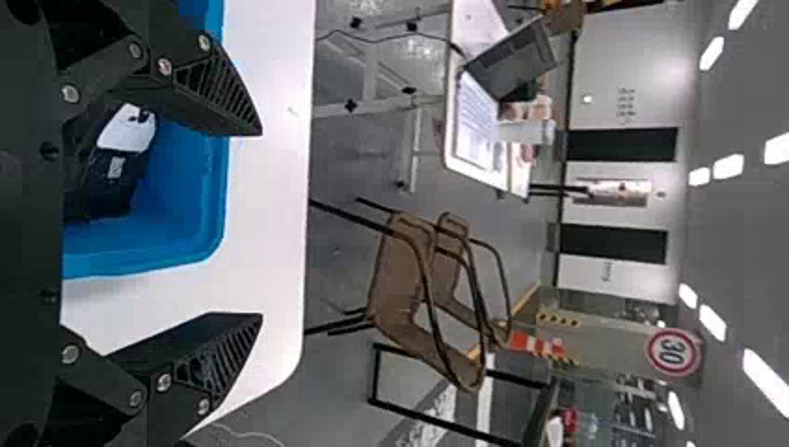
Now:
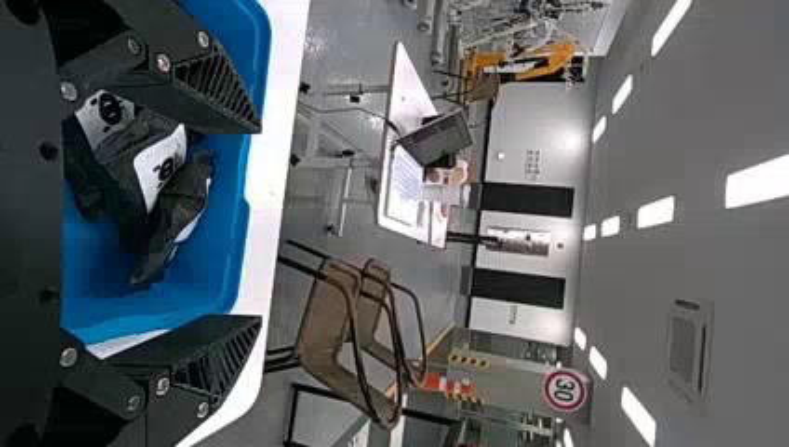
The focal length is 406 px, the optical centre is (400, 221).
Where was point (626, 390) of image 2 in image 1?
[749, 352]
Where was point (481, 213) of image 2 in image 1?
[566, 164]
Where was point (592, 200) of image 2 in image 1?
[701, 140]
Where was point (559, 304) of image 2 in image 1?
[661, 259]
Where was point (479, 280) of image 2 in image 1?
[567, 236]
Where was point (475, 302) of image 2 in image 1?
[563, 259]
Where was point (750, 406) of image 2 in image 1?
out of view
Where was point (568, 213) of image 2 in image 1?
[670, 157]
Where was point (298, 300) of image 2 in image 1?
[367, 259]
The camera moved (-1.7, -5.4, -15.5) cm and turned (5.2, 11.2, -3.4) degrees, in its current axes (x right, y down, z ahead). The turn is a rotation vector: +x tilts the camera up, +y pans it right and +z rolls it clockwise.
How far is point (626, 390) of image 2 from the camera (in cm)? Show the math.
Same point in image 1: (749, 352)
Lens distortion: small
Corrected for the turn = (749, 352) rotated by (-5.2, -11.2, 3.4) degrees = (630, 390)
Disparity in x = 630 - 626 = 4 px, too small to triangulate
Depth by eye ≈ 520.2 cm
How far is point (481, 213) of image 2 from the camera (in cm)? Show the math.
Same point in image 1: (566, 164)
Lens distortion: small
Corrected for the turn = (566, 164) rotated by (-5.2, -11.2, 3.4) degrees = (480, 210)
Disparity in y = 210 - 213 = -3 px, too small to triangulate
Depth by eye ≈ 896.4 cm
